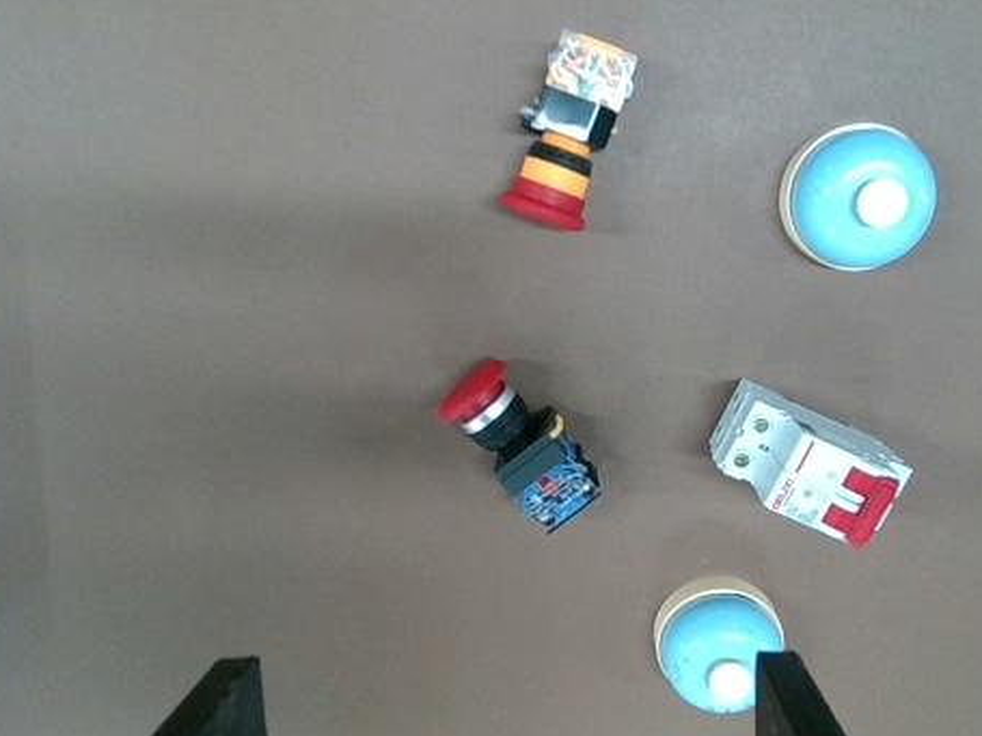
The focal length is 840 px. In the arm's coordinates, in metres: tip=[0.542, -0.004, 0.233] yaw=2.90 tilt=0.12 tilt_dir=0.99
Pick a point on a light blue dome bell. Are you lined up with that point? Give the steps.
Light blue dome bell: pixel (857, 193)
Where the gripper would land: (555, 374)
Error right in the picture ≈ 0.126 m
Error up in the picture ≈ 0.083 m
Picture right, in the arm's axes = (cos(yaw), sin(yaw)) = (cos(2.90), sin(2.90)) = (-0.971, 0.239)
Picture up, in the arm's axes = (-sin(yaw), cos(yaw)) = (-0.239, -0.971)
Move = error right × picture right + error up × picture up = 0.126 × (-0.971, 0.239) + 0.083 × (-0.239, -0.971) = (-0.142, -0.050) m
New position = tip + move = (0.542, -0.004) + (-0.142, -0.050) = (0.400, -0.054) m
Length of the move = √((-0.142)² + (-0.050)²) = 0.151 m
Lined up (within 0.02 m)? 0.151 ≥ 0.02, so no
